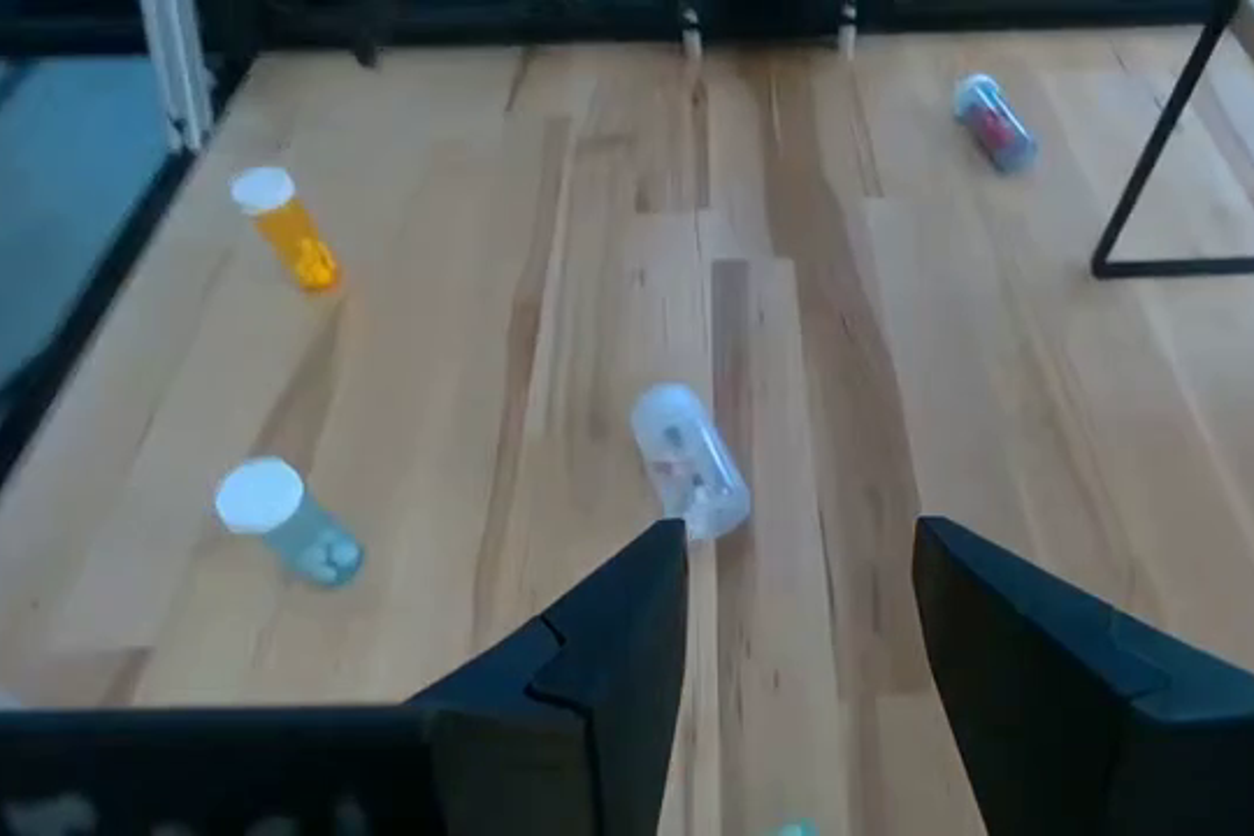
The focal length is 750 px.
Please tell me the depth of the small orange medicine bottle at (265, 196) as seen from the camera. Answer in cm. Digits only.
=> 35.1
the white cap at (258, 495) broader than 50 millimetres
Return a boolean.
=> False
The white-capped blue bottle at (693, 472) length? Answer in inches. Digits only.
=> 2.7
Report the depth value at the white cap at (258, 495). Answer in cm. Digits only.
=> 25.9
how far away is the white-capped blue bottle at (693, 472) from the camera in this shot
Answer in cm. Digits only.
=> 31.3
